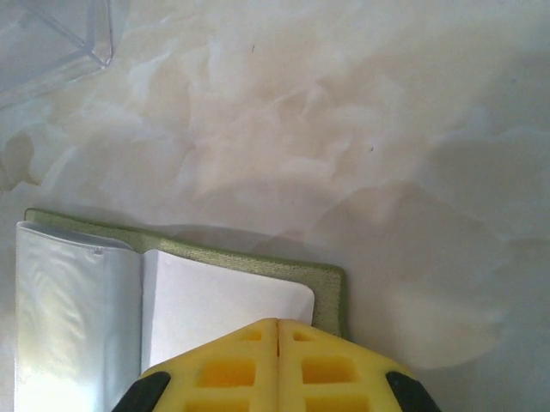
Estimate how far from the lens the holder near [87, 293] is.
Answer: About 12.3 centimeters
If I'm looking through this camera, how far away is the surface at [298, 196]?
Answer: About 10.0 centimeters
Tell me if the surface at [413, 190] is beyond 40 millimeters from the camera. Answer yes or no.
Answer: Yes
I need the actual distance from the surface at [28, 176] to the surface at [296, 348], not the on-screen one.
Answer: About 16.1 centimeters
